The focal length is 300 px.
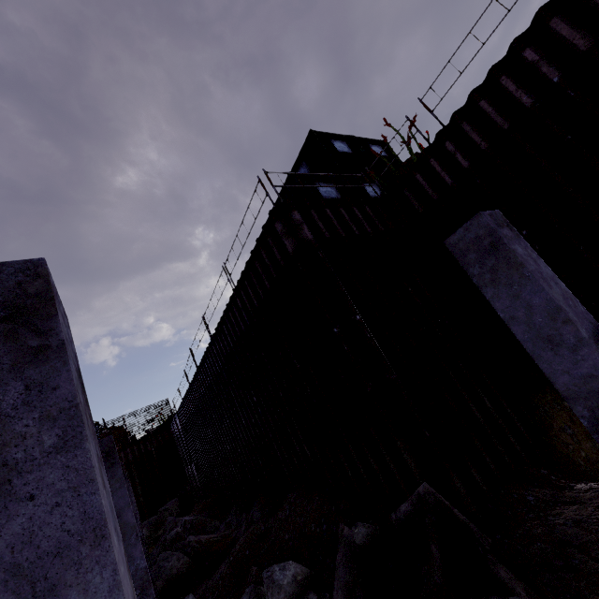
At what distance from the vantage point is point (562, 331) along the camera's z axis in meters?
3.46

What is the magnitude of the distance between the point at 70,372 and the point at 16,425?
0.22 m

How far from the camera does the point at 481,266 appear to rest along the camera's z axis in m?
3.99

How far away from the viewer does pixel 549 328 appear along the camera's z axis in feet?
11.6

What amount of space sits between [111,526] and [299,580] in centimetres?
636

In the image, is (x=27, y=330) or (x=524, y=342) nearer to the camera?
(x=27, y=330)

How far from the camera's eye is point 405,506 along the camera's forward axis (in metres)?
3.84

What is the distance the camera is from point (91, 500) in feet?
3.35

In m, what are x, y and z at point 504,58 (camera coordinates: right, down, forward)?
(4.32, -5.07, 6.30)

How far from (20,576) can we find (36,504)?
0.18m

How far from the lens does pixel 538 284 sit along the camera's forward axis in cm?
354

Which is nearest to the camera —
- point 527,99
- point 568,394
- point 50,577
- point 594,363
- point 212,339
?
point 50,577

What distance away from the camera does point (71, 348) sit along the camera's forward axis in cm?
148

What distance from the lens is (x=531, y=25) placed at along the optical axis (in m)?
5.87

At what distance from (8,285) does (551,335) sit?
4.81 metres

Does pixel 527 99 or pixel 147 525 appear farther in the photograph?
pixel 147 525

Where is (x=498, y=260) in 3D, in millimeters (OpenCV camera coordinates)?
(2538, -496, 3822)

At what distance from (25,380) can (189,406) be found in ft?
66.8

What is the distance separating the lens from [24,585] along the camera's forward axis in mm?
875

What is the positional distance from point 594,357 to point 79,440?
4.60 m

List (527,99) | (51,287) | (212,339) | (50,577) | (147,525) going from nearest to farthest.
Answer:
(50,577)
(51,287)
(527,99)
(212,339)
(147,525)

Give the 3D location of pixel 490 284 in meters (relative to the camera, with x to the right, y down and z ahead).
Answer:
(2.52, -0.20, 3.95)

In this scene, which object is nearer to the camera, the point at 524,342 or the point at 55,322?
the point at 55,322
